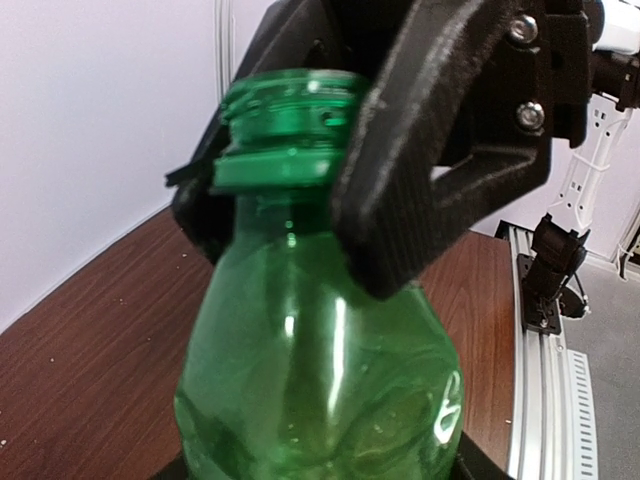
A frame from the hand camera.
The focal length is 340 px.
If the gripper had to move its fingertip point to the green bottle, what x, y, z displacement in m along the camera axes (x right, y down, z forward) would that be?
(-0.003, -0.032, -0.042)
